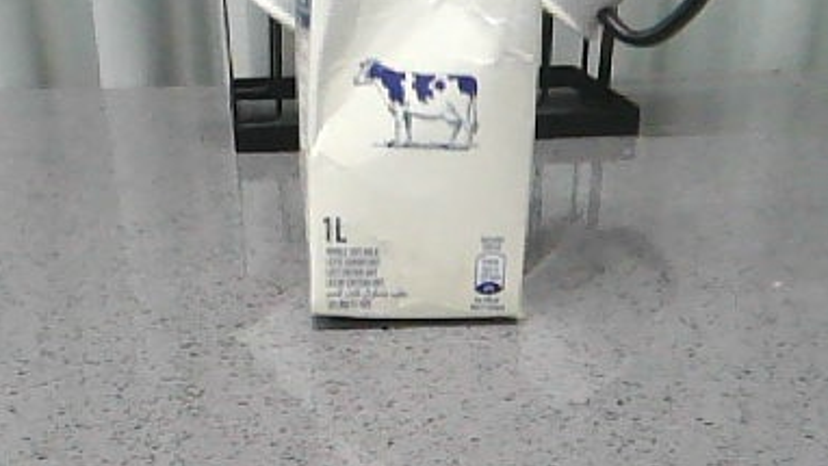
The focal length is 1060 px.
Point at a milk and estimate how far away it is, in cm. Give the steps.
Location: (417, 11)
Edges: (302, 115), (534, 115)
Apparent span = 534 - 302 = 232 px
True span ≈ 7.2 cm
Distance = focal length · true span / apparent span = 1060 · 7.2 / 232 = 32.9 cm
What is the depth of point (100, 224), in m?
0.470
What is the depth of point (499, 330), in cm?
36.2
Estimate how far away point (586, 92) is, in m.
0.650
